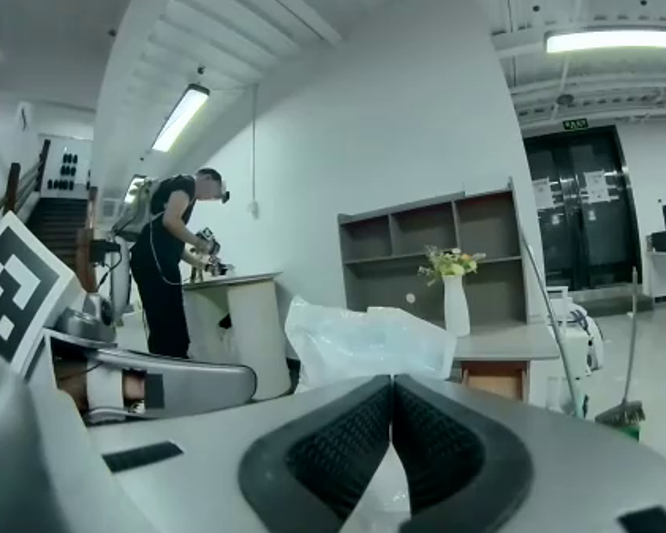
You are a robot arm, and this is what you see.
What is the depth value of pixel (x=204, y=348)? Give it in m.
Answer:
1.796
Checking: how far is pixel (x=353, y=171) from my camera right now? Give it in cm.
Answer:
137.8
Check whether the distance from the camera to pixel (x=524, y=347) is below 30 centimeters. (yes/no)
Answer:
no
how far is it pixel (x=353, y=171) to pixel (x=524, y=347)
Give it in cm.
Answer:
125.3
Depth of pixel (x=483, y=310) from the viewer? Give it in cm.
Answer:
94.0
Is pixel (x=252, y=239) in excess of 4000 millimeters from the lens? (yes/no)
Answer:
no
